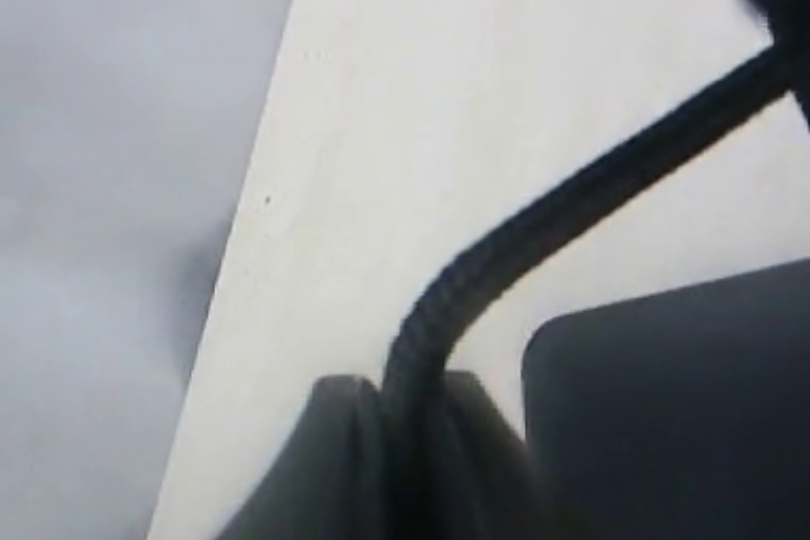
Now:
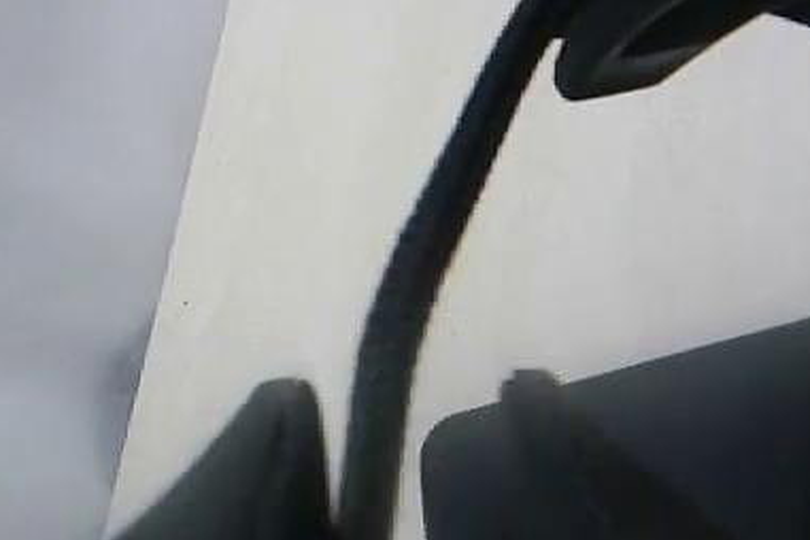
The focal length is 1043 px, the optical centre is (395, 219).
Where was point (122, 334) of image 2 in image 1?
[200, 227]
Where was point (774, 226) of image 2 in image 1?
out of view
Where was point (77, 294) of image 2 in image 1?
[156, 185]
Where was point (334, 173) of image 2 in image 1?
[430, 67]
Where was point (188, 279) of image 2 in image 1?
[270, 176]
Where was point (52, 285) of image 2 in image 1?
[131, 174]
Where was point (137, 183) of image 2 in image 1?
[220, 74]
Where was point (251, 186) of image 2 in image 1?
[340, 80]
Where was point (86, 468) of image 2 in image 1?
[160, 364]
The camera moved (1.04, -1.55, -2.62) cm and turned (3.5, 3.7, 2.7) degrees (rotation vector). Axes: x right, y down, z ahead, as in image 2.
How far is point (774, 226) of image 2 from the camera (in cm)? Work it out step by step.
In image 1: out of view, so can't triangulate
Estimated depth ≈ 31.1 cm
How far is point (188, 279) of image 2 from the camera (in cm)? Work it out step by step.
In image 1: (270, 176)
Lens distortion: small
Corrected for the turn = (270, 176) rotated by (-3.5, -3.7, -2.7) degrees = (201, 247)
Disparity in y = 247 - 279 = -32 px
Pixels from centre = 247 - 219 = 28 px
Depth = (focal length * move down - pixels from centre * move ahead) / disparity = (1043 * (-1.55) - 28 * (-2.62)) / (-32) = (-1616.65 - (-73.36)) / (-32) = -1543.29 / (-32) = 48.2 cm
